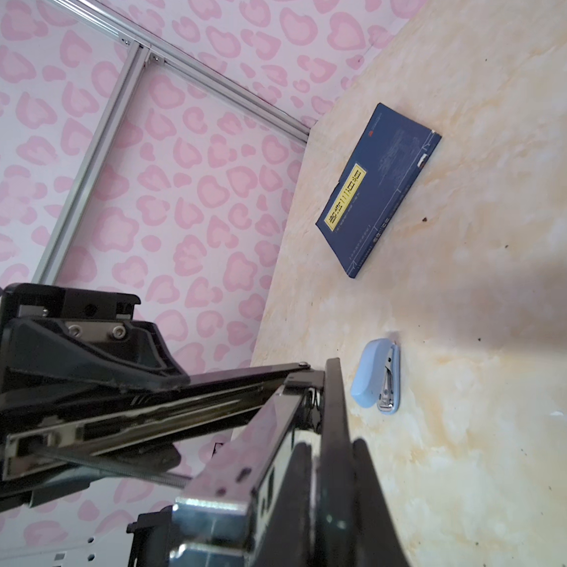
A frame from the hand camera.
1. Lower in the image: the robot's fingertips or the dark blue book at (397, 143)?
The robot's fingertips are lower in the image.
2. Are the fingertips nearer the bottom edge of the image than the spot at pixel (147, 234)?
Yes.
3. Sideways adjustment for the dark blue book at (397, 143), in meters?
I need to move sideways to line up with the dark blue book at (397, 143), and the move is 0.093 m to the right.
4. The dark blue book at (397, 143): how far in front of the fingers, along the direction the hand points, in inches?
The gripper's remaining advance to be level with the dark blue book at (397, 143) is 14.7 in.
